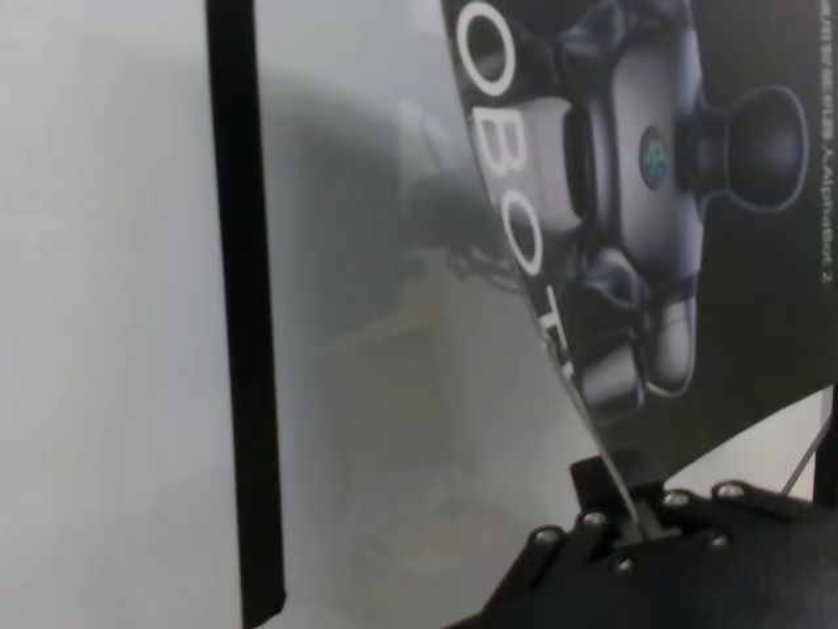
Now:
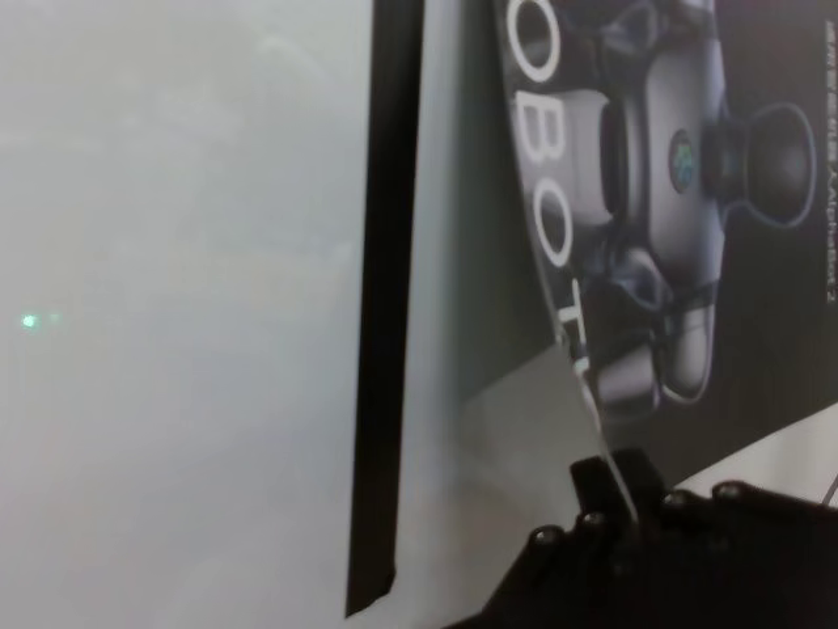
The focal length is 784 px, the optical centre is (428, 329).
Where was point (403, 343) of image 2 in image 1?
[272, 418]
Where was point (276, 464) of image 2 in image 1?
[167, 522]
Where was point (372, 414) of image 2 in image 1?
[249, 475]
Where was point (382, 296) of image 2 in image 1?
[249, 386]
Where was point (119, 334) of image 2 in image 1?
[33, 444]
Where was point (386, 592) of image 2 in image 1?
[280, 611]
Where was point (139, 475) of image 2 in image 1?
[56, 539]
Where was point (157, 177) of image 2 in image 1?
[53, 334]
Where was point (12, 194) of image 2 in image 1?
out of view
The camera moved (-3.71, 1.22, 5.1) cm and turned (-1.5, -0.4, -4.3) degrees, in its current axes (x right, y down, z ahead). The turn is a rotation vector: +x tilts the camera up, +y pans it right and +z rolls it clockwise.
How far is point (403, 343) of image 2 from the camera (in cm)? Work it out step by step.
In image 1: (272, 418)
Lens distortion: small
Without the rotation = (272, 418) rotated by (1.5, 0.4, 4.3) degrees = (273, 385)
Disparity in x = 273 − 403 = -130 px
Pixels from centre = 273 − 428 = -155 px
Depth = (focal length × move right − pixels from centre × move ahead) ÷ disparity = (784 × (-3.71) − (-155) × 5.1) ÷ (-130) = (-2908.64 − (-790.5)) ÷ (-130) = -2118.14 ÷ (-130) = 16.3 cm
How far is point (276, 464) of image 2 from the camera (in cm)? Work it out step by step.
In image 1: (167, 522)
Lens distortion: small
Without the rotation = (167, 522) rotated by (1.5, 0.4, 4.3) degrees = (162, 480)
Disparity in x = 162 − 276 = -114 px
Pixels from centre = 162 − 428 = -266 px
Depth = (focal length × move right − pixels from centre × move ahead) ÷ disparity = (784 × (-3.71) − (-266) × 5.1) ÷ (-114) = (-2908.64 − (-1356.6)) ÷ (-114) = -1552.04 ÷ (-114) = 13.6 cm
